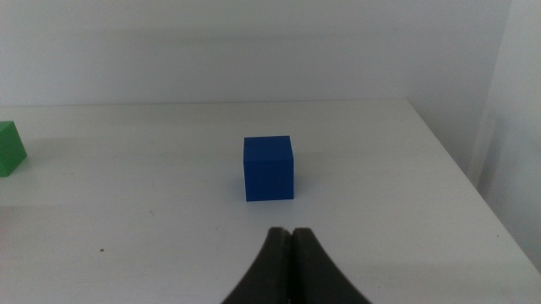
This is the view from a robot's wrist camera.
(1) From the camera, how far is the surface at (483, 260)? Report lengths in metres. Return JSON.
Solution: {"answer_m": 0.32}
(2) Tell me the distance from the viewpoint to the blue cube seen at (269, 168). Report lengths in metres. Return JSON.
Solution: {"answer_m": 0.38}
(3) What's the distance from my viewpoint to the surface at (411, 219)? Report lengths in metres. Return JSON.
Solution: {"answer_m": 0.37}
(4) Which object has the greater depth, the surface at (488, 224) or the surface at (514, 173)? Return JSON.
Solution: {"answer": "surface at (514, 173)"}
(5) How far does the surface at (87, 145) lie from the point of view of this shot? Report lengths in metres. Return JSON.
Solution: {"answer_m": 0.53}
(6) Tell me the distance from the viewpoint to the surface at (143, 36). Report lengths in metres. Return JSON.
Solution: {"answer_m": 0.61}
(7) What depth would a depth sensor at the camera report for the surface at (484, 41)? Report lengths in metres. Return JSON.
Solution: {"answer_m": 0.61}
